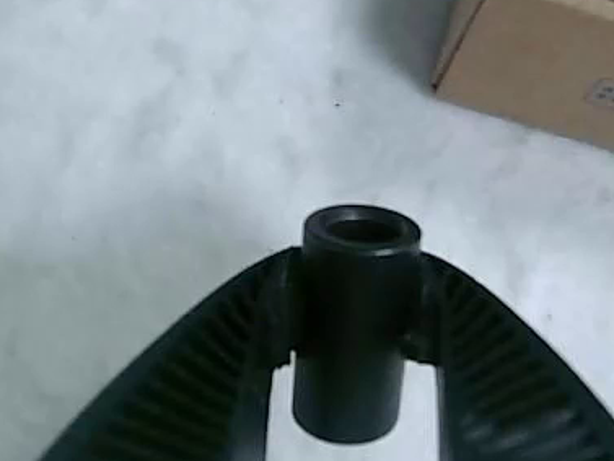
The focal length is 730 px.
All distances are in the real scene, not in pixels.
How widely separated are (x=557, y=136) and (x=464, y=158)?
2.6 centimetres

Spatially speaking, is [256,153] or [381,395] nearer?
[381,395]

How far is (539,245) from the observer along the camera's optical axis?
0.18 metres

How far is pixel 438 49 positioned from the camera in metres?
0.19

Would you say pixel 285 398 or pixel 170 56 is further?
pixel 170 56

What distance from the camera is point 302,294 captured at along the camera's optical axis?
0.409 ft

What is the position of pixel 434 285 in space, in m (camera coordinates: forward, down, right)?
(0.123, 0.009, 0.021)

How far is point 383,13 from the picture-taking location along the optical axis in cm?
19.1

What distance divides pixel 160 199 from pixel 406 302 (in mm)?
75

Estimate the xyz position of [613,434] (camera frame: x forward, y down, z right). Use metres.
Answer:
(0.085, 0.024, 0.036)

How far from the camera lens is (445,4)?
0.19 m

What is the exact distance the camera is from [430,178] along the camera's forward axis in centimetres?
18.0

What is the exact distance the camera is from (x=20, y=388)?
161 millimetres

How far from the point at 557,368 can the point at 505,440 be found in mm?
17

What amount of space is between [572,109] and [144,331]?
4.35 inches

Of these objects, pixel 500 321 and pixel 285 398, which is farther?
pixel 285 398

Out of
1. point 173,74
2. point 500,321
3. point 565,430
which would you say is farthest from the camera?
point 173,74

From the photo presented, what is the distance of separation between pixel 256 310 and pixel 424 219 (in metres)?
0.07

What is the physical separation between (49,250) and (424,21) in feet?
0.35

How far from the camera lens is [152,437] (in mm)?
91

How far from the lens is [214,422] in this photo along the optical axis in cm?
9.3

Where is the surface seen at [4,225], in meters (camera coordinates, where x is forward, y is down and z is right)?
(0.171, -0.001, -0.065)

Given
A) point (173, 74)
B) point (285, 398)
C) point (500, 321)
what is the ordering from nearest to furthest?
point (500, 321) → point (285, 398) → point (173, 74)
